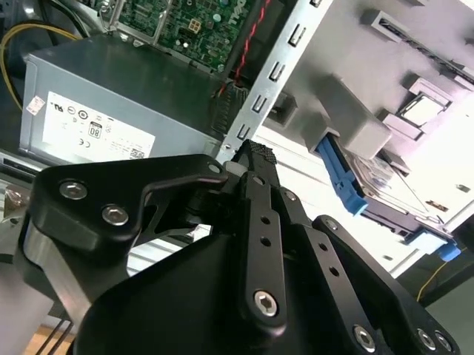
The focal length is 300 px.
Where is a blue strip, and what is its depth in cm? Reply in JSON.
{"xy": [343, 179], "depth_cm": 26.5}
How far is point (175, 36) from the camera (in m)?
0.305
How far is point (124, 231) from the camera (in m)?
0.069
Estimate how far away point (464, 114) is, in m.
0.360
